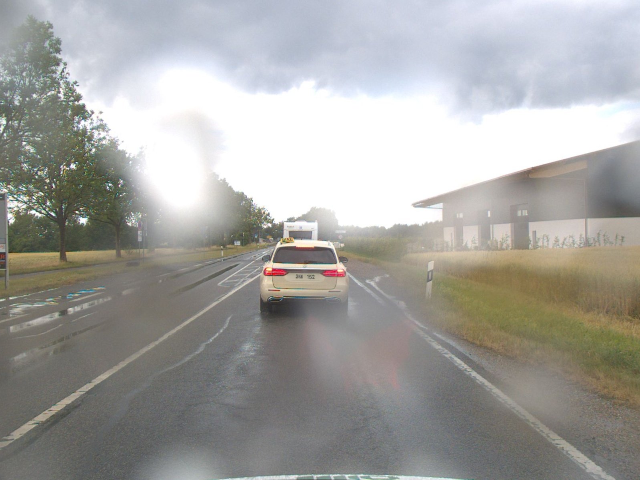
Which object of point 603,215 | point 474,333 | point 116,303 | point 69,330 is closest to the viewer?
point 474,333

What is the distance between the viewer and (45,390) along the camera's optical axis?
261 inches

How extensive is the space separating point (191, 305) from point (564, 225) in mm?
51727

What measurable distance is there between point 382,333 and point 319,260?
8.81 feet

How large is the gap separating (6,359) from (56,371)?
1525mm

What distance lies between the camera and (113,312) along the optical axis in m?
13.8

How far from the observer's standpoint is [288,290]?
12390mm

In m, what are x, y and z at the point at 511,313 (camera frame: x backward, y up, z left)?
(-11.98, -1.29, -3.54)

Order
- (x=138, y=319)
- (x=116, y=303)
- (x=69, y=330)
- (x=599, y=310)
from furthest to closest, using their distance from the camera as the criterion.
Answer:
1. (x=116, y=303)
2. (x=599, y=310)
3. (x=138, y=319)
4. (x=69, y=330)

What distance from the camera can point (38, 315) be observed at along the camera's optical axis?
14.0 meters

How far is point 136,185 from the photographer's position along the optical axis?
199 feet

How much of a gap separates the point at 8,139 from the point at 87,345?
99.7 feet

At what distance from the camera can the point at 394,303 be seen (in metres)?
15.5

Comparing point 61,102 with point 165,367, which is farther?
point 61,102

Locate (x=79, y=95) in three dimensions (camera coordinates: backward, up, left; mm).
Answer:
(-35927, 7724, 13458)

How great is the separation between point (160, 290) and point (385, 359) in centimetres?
1353

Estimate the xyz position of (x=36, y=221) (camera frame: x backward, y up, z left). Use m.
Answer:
(-44.73, 1.26, 19.75)

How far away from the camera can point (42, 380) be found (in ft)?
22.8

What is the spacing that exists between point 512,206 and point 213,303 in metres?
64.7

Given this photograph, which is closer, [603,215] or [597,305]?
[597,305]

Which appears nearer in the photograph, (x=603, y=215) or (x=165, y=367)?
(x=165, y=367)

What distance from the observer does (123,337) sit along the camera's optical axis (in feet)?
33.2

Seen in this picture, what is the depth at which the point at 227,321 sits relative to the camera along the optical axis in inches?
469
